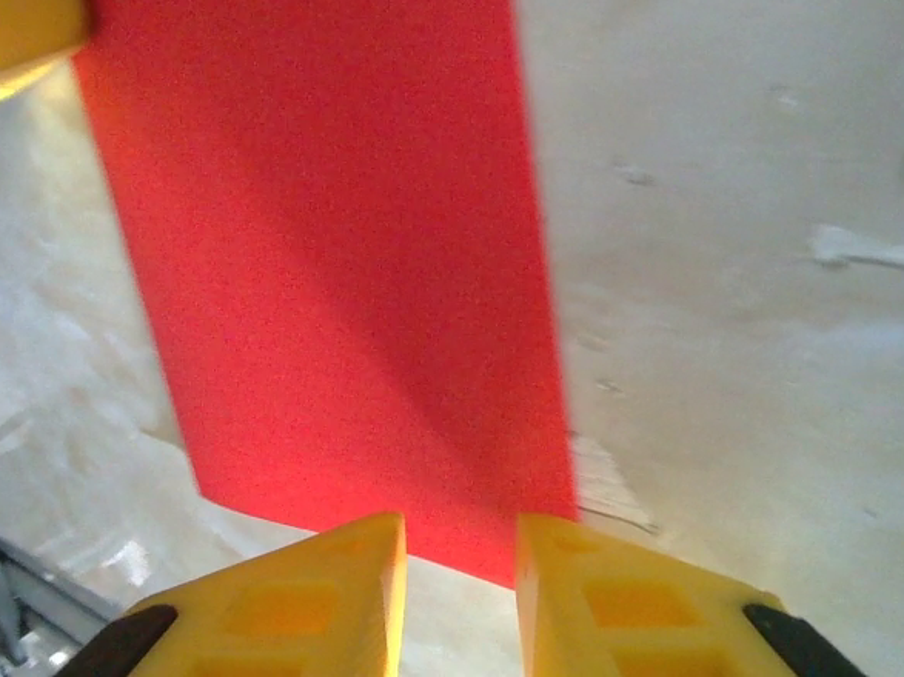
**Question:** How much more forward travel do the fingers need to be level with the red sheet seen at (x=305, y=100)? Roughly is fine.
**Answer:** 3cm

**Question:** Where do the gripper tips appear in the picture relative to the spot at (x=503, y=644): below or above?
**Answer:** Above

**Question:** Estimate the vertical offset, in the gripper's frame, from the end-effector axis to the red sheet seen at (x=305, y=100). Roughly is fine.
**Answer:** 6cm up

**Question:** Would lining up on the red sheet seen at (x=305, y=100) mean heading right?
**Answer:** No

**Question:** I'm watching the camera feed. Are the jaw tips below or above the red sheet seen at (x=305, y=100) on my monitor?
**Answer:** Below

